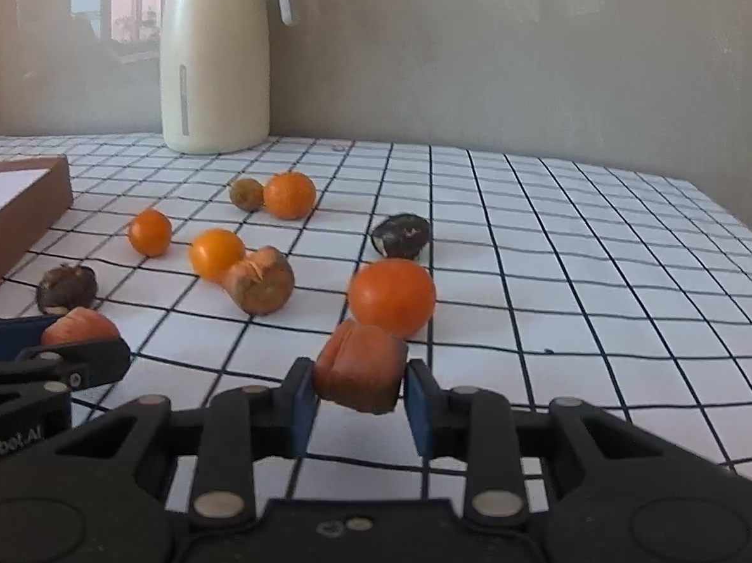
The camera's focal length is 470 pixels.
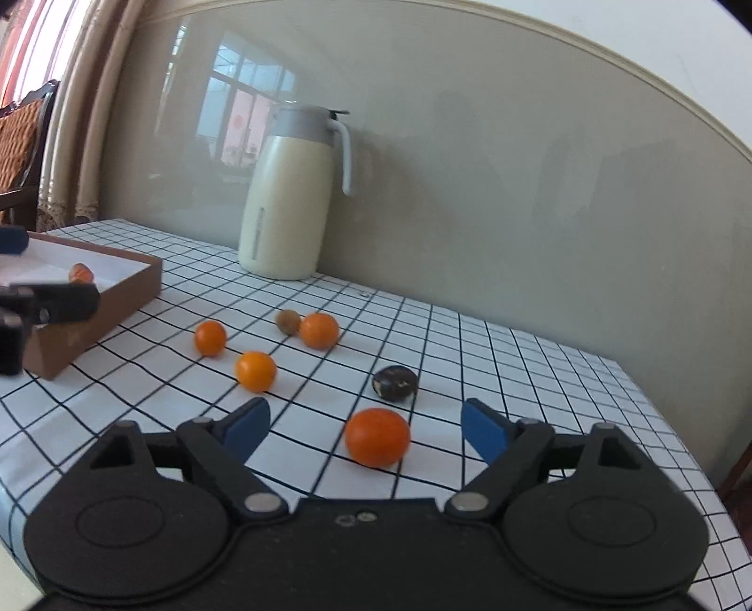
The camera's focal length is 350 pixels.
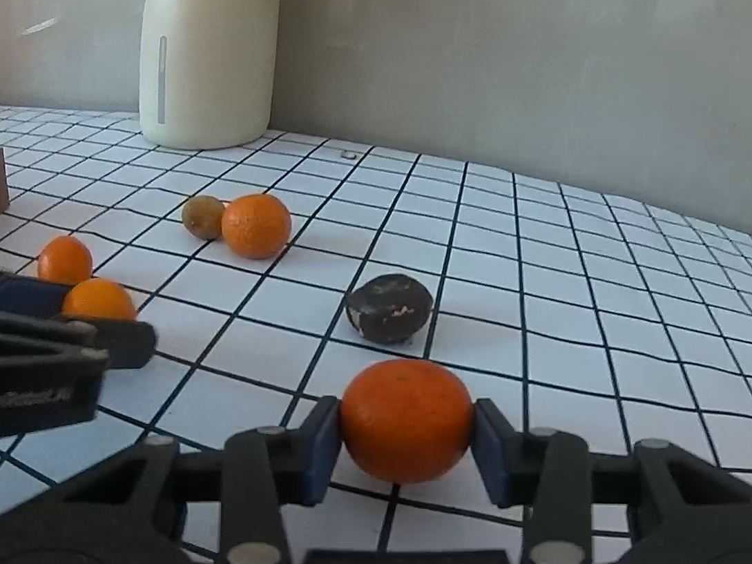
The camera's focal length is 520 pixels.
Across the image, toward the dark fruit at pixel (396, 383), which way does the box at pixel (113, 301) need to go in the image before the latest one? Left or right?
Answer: Right.
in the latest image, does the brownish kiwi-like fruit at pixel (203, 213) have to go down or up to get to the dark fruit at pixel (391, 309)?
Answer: Down.
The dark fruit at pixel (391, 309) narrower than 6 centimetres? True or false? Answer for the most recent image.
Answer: True.
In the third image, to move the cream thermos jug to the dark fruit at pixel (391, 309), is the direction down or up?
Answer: Down.
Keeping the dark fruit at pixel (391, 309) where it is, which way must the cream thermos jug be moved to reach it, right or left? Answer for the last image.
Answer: Right.
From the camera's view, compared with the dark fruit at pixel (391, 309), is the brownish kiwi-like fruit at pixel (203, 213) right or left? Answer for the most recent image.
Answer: Left.
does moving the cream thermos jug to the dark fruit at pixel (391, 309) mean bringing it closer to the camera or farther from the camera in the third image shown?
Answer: Closer.
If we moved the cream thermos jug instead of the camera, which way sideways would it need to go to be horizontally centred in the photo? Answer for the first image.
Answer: Right.
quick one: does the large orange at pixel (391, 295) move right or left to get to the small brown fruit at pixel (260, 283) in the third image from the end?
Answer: Left.
